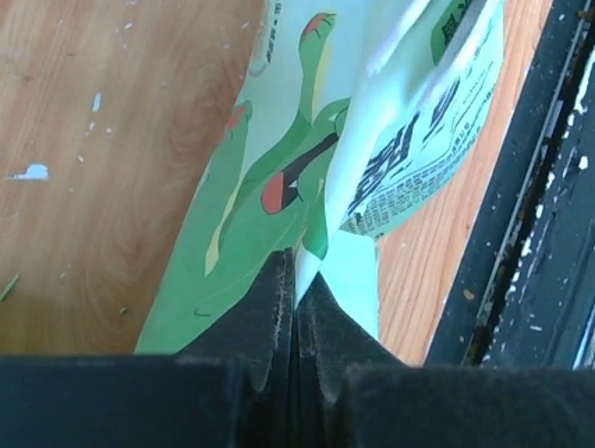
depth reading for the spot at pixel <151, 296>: 26.5 centimetres.
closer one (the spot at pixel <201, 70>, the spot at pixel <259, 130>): The spot at pixel <259, 130>.
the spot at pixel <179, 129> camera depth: 25.8 centimetres.
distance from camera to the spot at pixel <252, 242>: 16.4 centimetres.
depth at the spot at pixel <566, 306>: 33.6 centimetres.
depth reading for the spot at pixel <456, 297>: 33.7 centimetres.
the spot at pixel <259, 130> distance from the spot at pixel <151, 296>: 11.0 centimetres.
